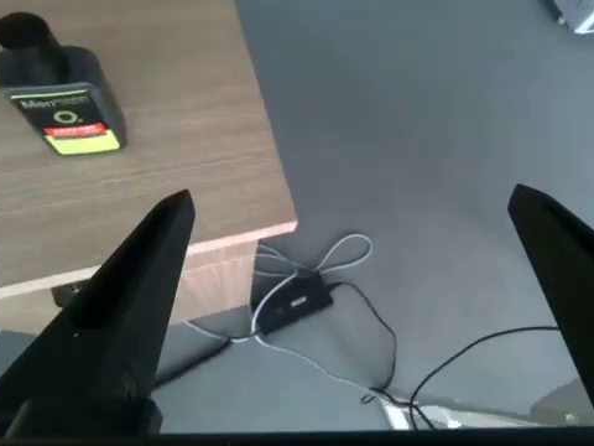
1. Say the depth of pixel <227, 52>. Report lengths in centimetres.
45.8 centimetres from the camera.
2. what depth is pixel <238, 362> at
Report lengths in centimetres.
105.6 centimetres from the camera.
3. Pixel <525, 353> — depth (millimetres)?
Close to 1193 millimetres.
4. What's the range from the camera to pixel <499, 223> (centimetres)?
I'd say 132.6 centimetres.
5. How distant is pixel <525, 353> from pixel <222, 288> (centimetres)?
About 100.2 centimetres.
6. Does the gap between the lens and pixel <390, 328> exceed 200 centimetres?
nope
